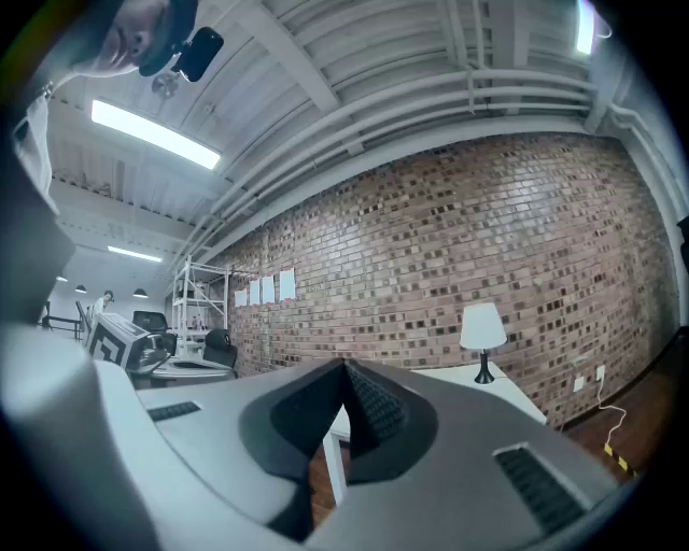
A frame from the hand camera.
Is the camera closer to the point at [404, 168] than to the point at [266, 222]?
=> Yes.
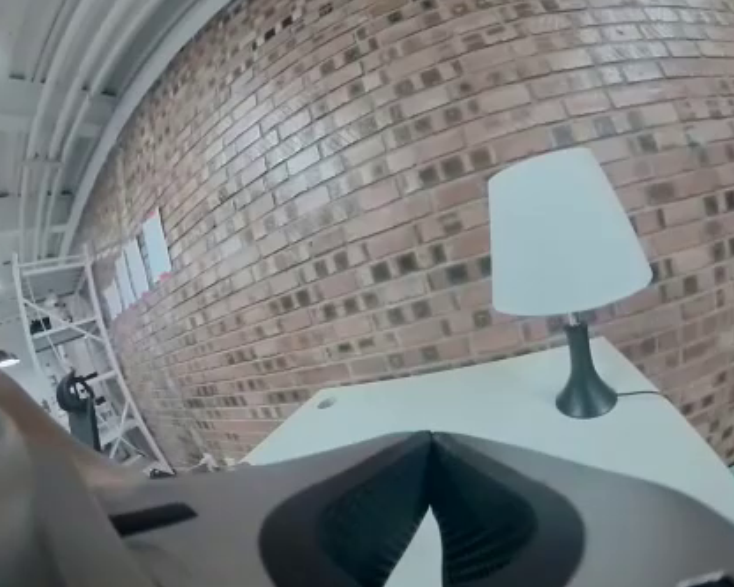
Is the camera closer to the point at [279, 136] than to the point at [473, 113]?
=> No.
